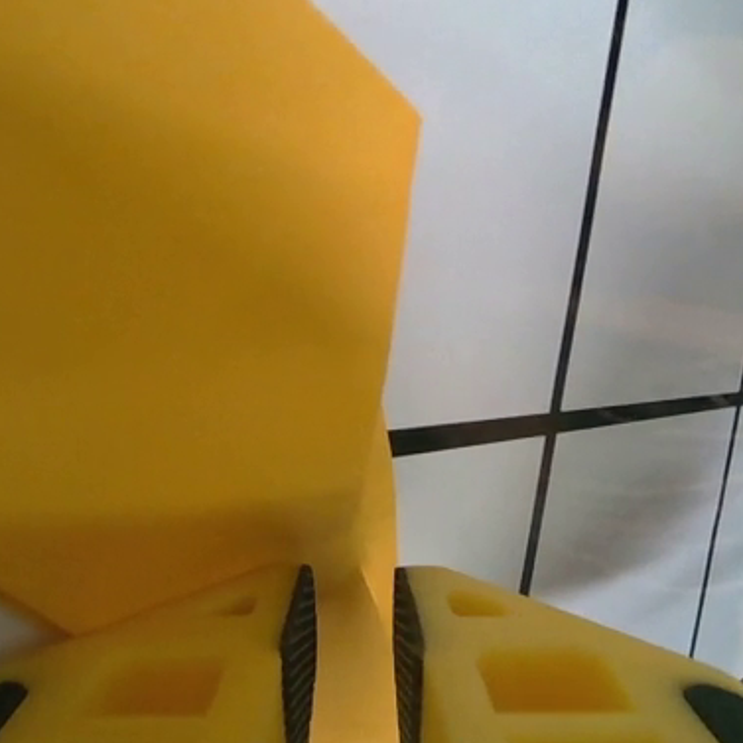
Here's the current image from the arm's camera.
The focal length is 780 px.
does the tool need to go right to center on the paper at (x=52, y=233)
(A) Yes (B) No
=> B
